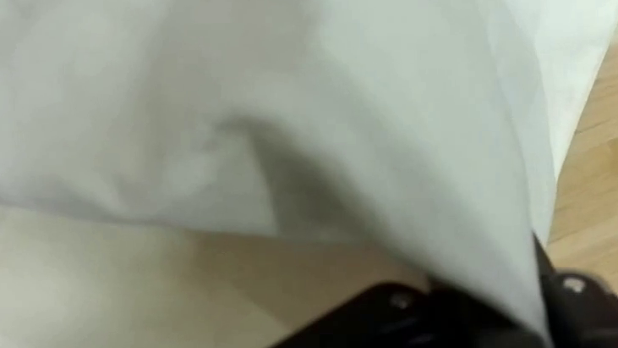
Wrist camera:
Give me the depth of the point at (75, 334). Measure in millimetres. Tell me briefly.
Its depth is about 249 mm.
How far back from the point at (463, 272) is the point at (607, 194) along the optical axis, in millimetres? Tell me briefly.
Around 206 mm deeper.
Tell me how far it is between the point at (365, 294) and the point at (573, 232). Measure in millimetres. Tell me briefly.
Best guess: 251 mm.
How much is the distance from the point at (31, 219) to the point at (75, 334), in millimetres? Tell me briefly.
About 48 mm apart.
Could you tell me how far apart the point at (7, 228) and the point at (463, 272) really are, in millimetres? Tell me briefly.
Somewhere around 179 mm.
